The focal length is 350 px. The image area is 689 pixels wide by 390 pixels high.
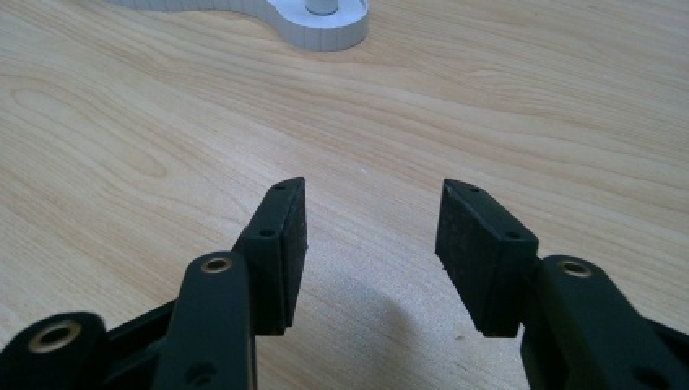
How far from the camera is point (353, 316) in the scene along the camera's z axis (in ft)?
0.40

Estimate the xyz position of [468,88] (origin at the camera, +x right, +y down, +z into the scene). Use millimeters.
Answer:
(72, -61, 202)

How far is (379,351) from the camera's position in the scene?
0.375 feet

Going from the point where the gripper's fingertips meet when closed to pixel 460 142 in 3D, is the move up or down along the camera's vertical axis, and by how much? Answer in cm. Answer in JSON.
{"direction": "up", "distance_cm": 3.3}

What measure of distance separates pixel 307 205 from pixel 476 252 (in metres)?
0.08

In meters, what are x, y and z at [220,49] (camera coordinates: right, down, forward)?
(-0.074, -0.086, 0.209)

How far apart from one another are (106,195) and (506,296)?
0.15 m

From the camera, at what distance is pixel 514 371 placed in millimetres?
113

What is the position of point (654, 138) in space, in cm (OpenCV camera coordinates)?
(16.4, -3.0, 18.6)

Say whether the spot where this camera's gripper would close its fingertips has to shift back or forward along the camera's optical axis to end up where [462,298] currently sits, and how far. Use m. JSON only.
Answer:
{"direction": "back", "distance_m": 0.024}

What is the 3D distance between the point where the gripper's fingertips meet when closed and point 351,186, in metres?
0.04

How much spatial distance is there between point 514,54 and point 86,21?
27.1cm

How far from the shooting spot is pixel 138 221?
0.14 meters

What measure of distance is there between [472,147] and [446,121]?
0.02 metres

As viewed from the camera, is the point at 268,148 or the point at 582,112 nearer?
the point at 268,148

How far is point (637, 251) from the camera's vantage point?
5.64 inches

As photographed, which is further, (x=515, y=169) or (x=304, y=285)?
(x=515, y=169)

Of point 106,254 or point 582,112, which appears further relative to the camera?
point 582,112

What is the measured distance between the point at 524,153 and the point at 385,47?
0.11 meters

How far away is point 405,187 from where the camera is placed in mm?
156

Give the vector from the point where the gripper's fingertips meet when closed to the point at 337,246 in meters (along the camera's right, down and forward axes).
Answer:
(-0.011, 0.013, 0.024)

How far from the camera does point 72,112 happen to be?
17.1 cm

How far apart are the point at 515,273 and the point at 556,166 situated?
4.73 inches

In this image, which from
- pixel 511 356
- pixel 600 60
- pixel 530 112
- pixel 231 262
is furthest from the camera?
pixel 600 60

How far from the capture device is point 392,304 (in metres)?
0.12

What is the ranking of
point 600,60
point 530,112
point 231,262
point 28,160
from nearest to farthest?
point 231,262
point 28,160
point 530,112
point 600,60

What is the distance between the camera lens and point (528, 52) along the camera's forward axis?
22.8 cm
